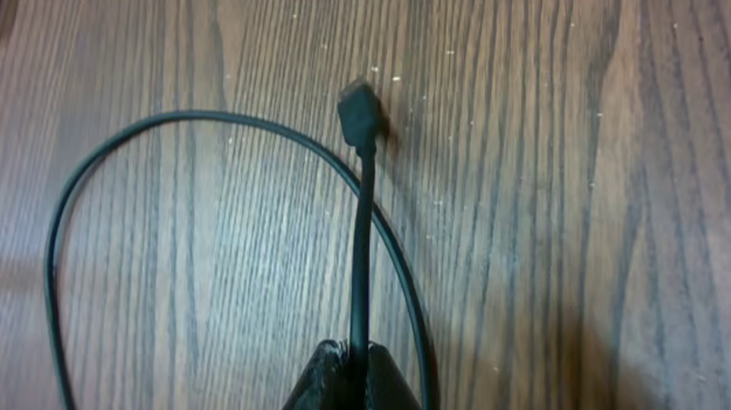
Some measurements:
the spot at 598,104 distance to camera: 149 millimetres.
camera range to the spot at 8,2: 296 millimetres.
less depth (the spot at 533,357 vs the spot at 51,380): The spot at 533,357.
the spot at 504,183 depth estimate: 155 millimetres.
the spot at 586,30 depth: 156 millimetres.
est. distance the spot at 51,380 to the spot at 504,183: 230 millimetres.
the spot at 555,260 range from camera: 145 millimetres.
